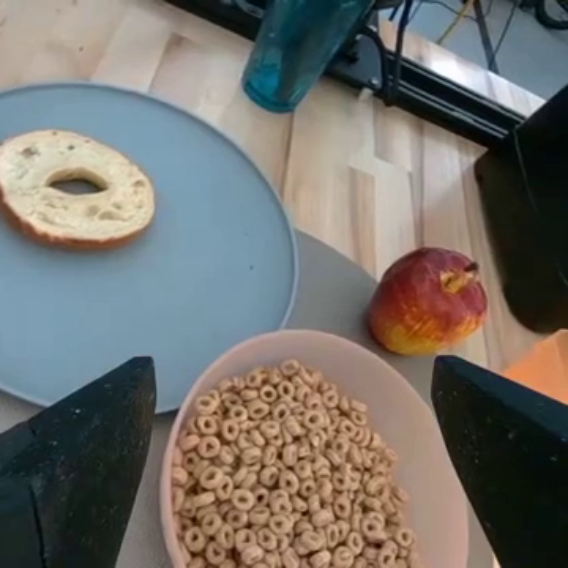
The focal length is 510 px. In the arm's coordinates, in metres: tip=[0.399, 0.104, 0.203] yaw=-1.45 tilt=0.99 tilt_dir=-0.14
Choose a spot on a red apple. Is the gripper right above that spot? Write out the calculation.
Red apple: pixel (429, 300)
Going straight down, the gripper lands at: (129, 522)
Offset right in the picture ≈ 0.171 m
Offset up in the picture ≈ 0.136 m
Picture right, in the arm's axes = (cos(yaw), sin(yaw)) = (cos(-1.45), sin(-1.45)) = (0.121, -0.993)
Picture up, in the arm's axes = (-sin(yaw), cos(yaw)) = (0.993, 0.121)
Move = offset right × picture right + offset up × picture up = 0.171 × (0.121, -0.993) + 0.136 × (0.993, 0.121) = (0.156, -0.153) m
Goal = tip + move = (0.399, 0.104) + (0.156, -0.153) = (0.555, -0.049) m
Length of the move = √(0.156² + (-0.153)²) = 0.219 m
Lined up (within 0.02 m)? 0.219 ≥ 0.02, so no
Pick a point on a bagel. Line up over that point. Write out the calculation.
Bagel: pixel (40, 158)
Going straight down, the gripper lands at: (129, 522)
Offset right in the picture ≈ -0.093 m
Offset up in the picture ≈ 0.217 m
Picture right, in the arm's axes = (cos(yaw), sin(yaw)) = (cos(-1.45), sin(-1.45)) = (0.121, -0.993)
Picture up, in the arm's axes = (-sin(yaw), cos(yaw)) = (0.993, 0.121)
Move = offset right × picture right + offset up × picture up = -0.093 × (0.121, -0.993) + 0.217 × (0.993, 0.121) = (0.204, 0.119) m
Goal = tip + move = (0.399, 0.104) + (0.204, 0.119) = (0.603, 0.223) m
Length of the move = √(0.204² + 0.119²) = 0.236 m
Already lined up (within 0.02 m)? 0.236 ≥ 0.02, so no
